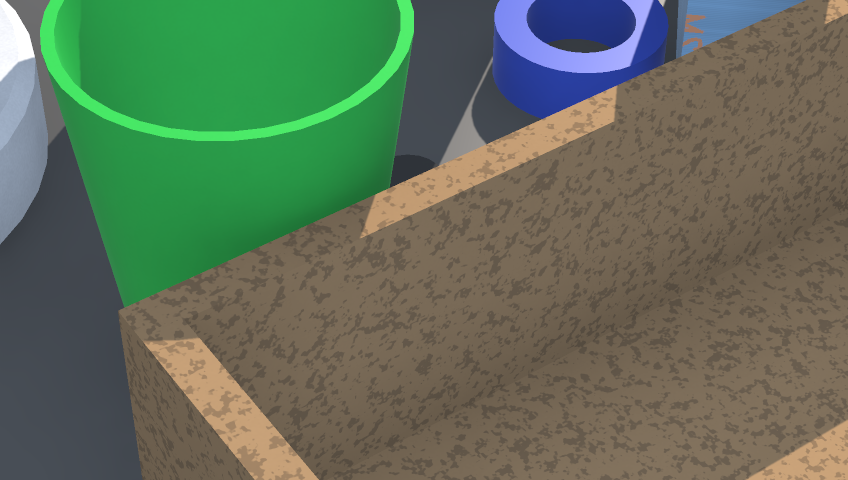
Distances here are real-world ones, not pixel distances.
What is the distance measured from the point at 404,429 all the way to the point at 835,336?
115 mm

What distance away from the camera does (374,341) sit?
1.385 feet

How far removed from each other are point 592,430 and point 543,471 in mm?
18

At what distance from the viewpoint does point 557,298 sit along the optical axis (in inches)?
17.94

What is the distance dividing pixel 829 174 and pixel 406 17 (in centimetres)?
14.3

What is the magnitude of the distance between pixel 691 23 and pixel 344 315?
0.161 metres

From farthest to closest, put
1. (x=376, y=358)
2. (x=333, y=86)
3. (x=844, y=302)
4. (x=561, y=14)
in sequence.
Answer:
(x=561, y=14) → (x=844, y=302) → (x=333, y=86) → (x=376, y=358)

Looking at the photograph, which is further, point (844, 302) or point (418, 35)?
point (418, 35)

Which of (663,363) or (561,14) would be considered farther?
(561,14)

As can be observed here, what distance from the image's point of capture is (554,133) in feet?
1.391

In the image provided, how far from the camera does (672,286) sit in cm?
48.4

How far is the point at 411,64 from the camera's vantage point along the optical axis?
56.4 cm

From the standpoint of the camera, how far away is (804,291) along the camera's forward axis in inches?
19.30

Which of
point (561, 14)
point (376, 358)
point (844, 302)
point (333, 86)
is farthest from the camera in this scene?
point (561, 14)

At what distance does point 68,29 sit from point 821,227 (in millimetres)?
211

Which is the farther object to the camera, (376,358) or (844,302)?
(844,302)

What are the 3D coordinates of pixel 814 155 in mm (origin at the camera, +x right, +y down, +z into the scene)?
(101, -22, 488)

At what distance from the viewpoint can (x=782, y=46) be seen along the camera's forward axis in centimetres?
45.0

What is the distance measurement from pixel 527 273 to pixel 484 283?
0.043ft

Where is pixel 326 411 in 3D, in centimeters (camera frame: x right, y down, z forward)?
(-2.2, 3.9, 42.7)

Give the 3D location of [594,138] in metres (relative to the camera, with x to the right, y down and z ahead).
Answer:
(0.039, -0.023, 0.427)

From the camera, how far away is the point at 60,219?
51.3cm

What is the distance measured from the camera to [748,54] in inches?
17.56
